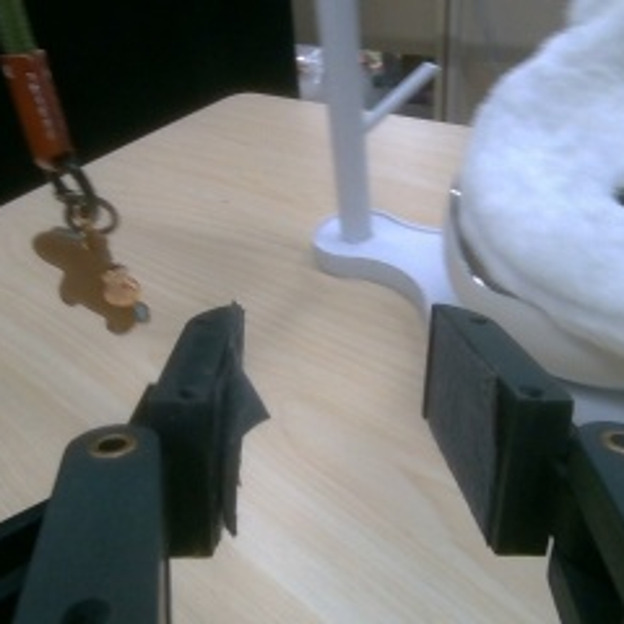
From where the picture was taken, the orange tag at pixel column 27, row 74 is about 18.2 cm away.
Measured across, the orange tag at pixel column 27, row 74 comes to 1.4 cm.
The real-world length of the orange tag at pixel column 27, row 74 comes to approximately 3.6 cm.
